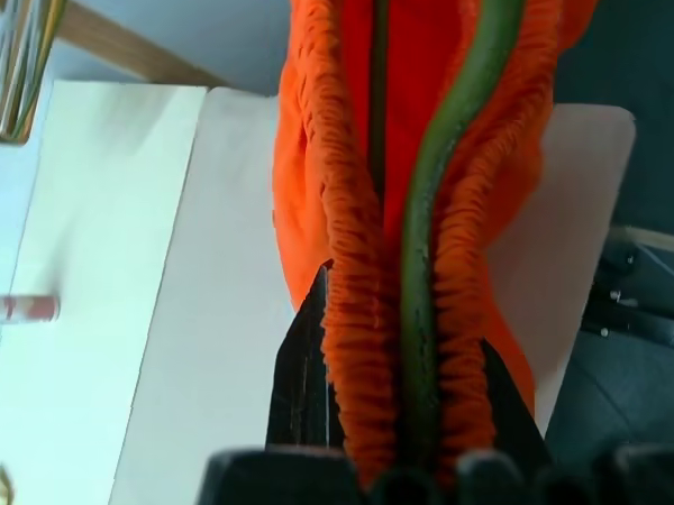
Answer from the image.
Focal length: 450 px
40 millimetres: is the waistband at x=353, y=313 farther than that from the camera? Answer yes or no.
Yes.

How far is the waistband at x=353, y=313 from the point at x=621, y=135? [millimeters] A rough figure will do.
Estimated: 256 millimetres.

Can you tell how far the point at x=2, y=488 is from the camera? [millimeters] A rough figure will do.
It's roughly 630 millimetres from the lens.

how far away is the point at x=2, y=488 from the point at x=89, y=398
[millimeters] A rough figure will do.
Best guess: 240 millimetres.

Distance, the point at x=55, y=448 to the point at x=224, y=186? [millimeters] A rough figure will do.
I'd say 423 millimetres.

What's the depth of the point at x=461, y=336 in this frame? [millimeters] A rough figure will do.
It's 66 millimetres away.

